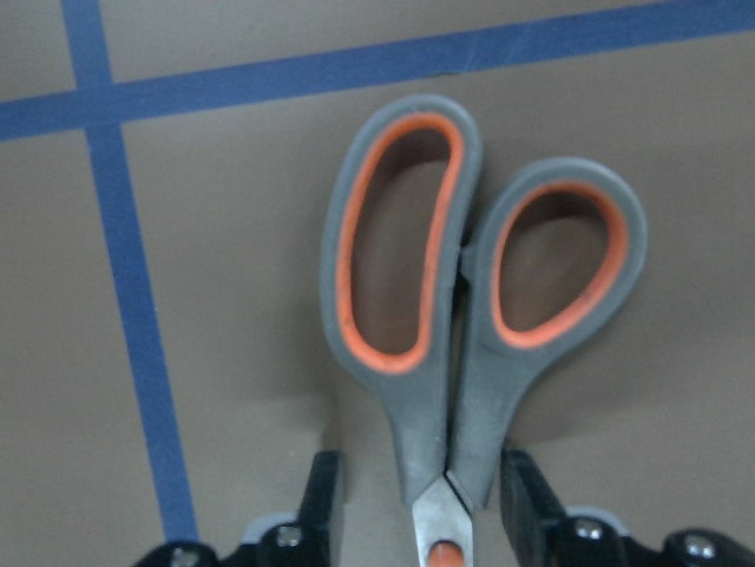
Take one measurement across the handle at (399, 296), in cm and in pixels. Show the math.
Physical size ~ 3.5 cm
Opposite edges: (321, 287), (451, 303)
Size in the image = sqrt((451 - 321)**2 + (303 - 287)**2) = 131 px
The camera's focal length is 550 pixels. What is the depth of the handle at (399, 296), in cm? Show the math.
Distance from the camera = focal length * physical size / size in the image = 550 * 3.5 / 131 = 14.7 cm
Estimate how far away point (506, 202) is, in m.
0.14
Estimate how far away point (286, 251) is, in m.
0.15
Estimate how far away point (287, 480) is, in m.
0.16
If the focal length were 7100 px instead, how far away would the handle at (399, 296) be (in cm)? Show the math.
Distance from the camera = focal length * physical size / size in the image = 7100 * 3.5 / 131 = 189.7 cm
